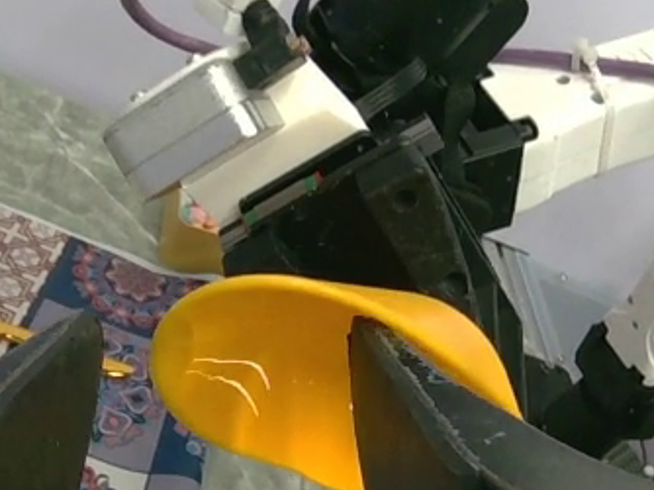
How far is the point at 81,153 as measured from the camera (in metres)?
0.710

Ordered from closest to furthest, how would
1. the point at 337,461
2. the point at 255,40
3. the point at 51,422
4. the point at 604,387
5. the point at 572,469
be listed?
the point at 572,469 → the point at 51,422 → the point at 337,461 → the point at 255,40 → the point at 604,387

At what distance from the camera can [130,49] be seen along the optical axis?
777 mm

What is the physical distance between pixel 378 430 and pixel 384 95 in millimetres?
198

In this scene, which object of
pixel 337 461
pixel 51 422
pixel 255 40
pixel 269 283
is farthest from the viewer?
pixel 255 40

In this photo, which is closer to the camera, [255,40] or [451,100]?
[255,40]

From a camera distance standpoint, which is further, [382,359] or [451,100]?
[451,100]

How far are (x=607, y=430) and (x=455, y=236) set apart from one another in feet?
1.641

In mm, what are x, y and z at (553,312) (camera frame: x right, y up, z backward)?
(261, -79, -920)

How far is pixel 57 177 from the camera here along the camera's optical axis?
67.0cm

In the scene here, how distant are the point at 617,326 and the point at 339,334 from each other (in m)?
0.542

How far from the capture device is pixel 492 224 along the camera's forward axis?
369 millimetres

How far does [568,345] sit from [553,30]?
13.53 inches

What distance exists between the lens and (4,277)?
560 mm

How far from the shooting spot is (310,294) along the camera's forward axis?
142 mm

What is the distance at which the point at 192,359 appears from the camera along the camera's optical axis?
0.480 feet

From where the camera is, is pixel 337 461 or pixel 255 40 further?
pixel 255 40

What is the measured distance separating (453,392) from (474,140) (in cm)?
25.9

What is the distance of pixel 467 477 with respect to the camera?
0.246 ft

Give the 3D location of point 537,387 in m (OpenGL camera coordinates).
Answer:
(0.203, -0.138, -0.766)

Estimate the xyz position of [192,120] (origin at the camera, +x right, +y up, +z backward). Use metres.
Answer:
(-0.036, 0.033, -0.202)

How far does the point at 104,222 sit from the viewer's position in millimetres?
658

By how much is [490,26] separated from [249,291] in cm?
20.3
